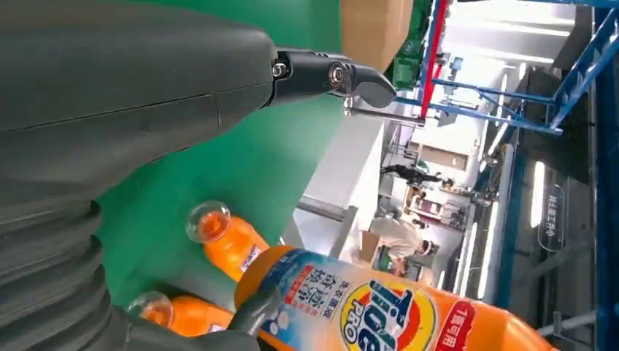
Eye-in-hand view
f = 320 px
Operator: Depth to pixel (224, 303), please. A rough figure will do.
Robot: approximately 57 centimeters
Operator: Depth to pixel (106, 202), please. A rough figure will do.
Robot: approximately 31 centimeters
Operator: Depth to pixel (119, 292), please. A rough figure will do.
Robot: approximately 35 centimeters
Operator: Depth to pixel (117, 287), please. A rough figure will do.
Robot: approximately 34 centimeters
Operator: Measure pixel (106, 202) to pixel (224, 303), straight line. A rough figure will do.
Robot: approximately 33 centimeters
